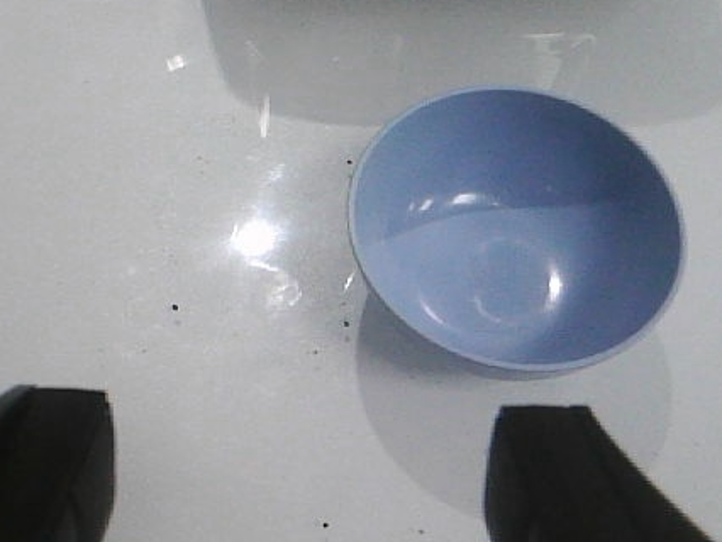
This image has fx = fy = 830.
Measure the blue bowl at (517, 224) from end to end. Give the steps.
True size ≈ 13.3 cm
Opposite edges: (364, 153), (666, 304)
Size in the image = √((666 − 364)² + (304 − 153)²) = 338 px
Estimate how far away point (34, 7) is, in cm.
46.7
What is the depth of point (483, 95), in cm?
36.9
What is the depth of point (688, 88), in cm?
44.2
